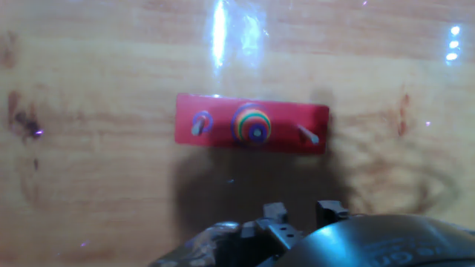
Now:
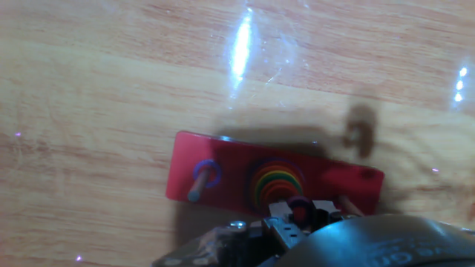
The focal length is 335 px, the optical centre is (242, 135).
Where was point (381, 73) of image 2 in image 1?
[322, 34]
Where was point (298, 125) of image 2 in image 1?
[266, 79]
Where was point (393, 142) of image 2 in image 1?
[337, 84]
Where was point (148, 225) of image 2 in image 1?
[165, 166]
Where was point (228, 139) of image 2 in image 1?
[215, 95]
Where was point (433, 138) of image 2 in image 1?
[366, 78]
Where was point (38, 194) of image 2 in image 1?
[81, 152]
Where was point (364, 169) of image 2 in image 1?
[315, 106]
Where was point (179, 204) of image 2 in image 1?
[186, 148]
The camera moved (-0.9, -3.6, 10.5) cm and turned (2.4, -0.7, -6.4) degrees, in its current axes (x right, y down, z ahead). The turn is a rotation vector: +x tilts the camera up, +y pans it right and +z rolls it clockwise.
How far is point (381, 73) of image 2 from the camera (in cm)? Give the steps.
In image 1: (322, 34)
Lens distortion: small
Without the rotation = (322, 34) rotated by (-2.4, 0.7, 6.4) degrees = (335, 58)
Disparity in x = 335 - 381 = -46 px
Pixels from centre = 335 - 242 = 93 px
Depth = (focal length × move right - pixels from centre × move ahead) / disparity = (335 × (-0.9) - 93 × 10.5) / (-46) = (-301.5 - 976.5) / (-46) = -1278 / (-46) = 27.8 cm
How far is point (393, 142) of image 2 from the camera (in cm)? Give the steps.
In image 1: (337, 84)
Lens distortion: small
Without the rotation = (337, 84) rotated by (-2.4, 0.7, 6.4) degrees = (345, 109)
Disparity in x = 345 - 393 = -48 px
Pixels from centre = 345 - 242 = 103 px
Depth = (focal length × move right - pixels from centre × move ahead) / disparity = (335 × (-0.9) - 103 × 10.5) / (-48) = (-301.5 - 1081.5) / (-48) = -1383 / (-48) = 28.8 cm
